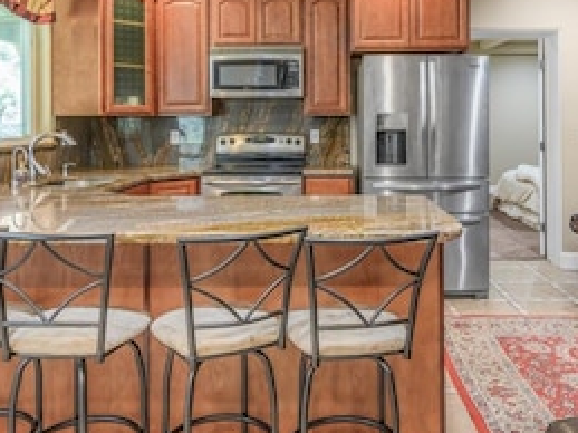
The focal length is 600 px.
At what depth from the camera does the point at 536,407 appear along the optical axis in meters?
2.81

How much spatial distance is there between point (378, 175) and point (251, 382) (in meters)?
2.41

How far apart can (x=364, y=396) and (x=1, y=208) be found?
167cm

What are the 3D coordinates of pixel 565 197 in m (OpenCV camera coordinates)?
(2.34, -0.18, 4.98)

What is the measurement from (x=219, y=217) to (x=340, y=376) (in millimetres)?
785

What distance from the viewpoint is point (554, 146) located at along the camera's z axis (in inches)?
197

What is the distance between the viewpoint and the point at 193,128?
5108 millimetres

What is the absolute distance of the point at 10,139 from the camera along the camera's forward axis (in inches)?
155

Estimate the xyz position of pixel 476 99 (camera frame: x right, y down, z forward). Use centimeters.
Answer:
(142, -90, 438)

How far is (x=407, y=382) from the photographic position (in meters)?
2.41

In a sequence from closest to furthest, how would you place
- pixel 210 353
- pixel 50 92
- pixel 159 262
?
pixel 210 353 < pixel 159 262 < pixel 50 92

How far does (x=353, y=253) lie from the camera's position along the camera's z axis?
2.29m

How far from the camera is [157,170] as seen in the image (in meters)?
4.78

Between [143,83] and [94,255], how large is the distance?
2.63 metres

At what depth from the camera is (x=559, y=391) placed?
9.68 feet

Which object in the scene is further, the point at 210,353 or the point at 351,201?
the point at 351,201

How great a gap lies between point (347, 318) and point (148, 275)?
780 mm

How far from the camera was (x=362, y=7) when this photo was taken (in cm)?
445

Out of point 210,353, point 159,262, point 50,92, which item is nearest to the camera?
point 210,353

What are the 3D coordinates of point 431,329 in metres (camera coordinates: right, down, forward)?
(0.55, 0.41, 2.36)

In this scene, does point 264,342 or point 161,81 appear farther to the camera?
point 161,81

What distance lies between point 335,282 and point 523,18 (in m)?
3.56

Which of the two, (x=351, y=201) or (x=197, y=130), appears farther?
(x=197, y=130)
